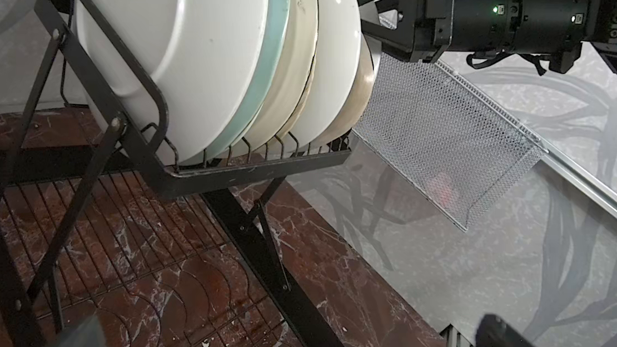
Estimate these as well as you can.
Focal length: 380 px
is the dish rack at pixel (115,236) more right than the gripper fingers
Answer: no
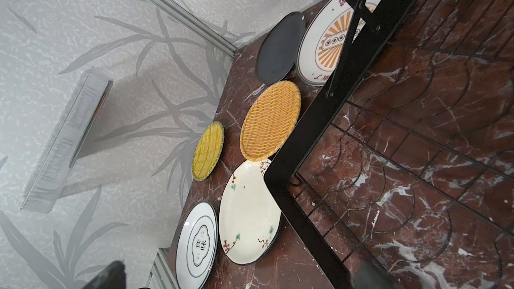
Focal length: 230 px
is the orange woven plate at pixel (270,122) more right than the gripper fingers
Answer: yes
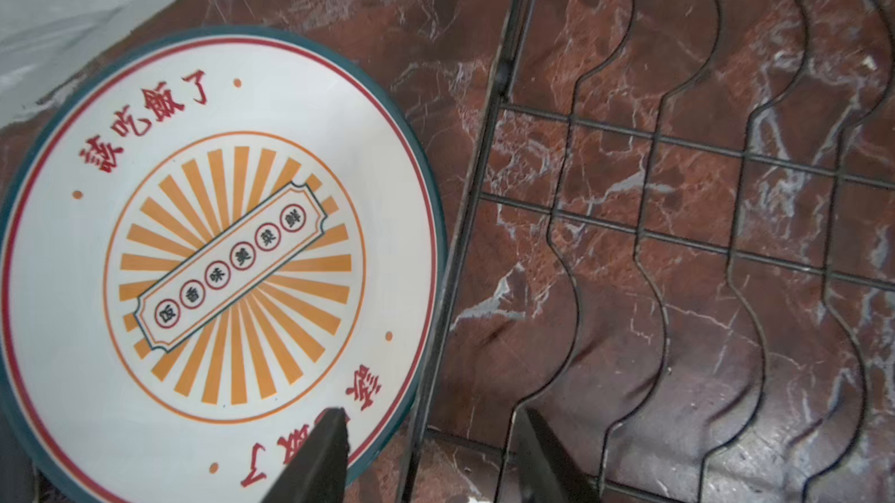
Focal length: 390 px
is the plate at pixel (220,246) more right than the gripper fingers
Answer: no
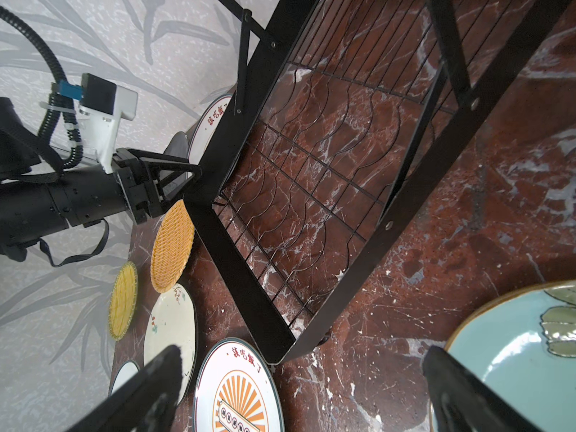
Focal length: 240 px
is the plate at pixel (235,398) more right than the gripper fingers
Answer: no
